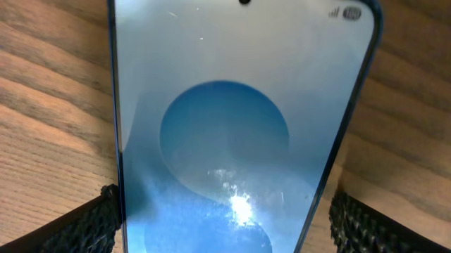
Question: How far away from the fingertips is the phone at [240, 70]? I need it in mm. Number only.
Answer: 56

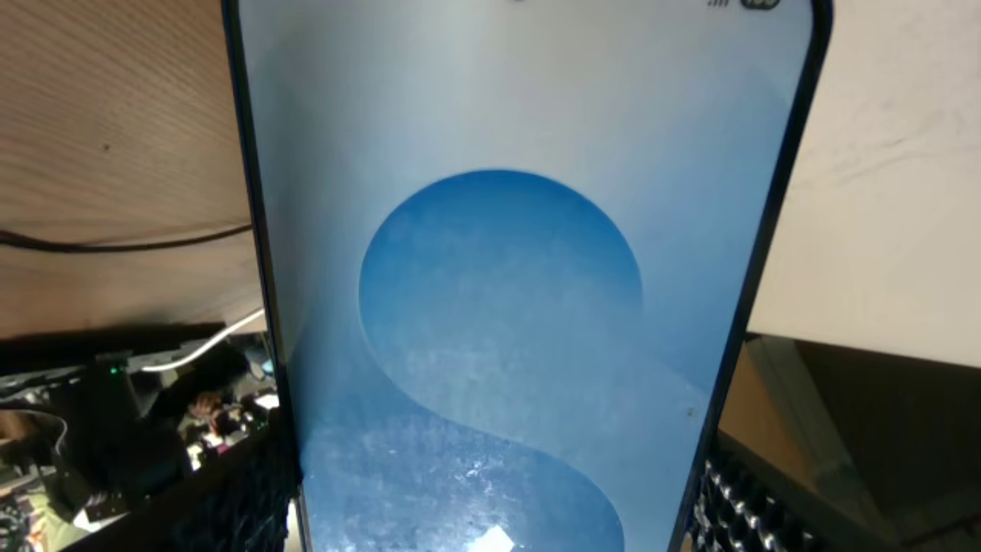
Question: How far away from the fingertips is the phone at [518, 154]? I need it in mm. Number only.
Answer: 58

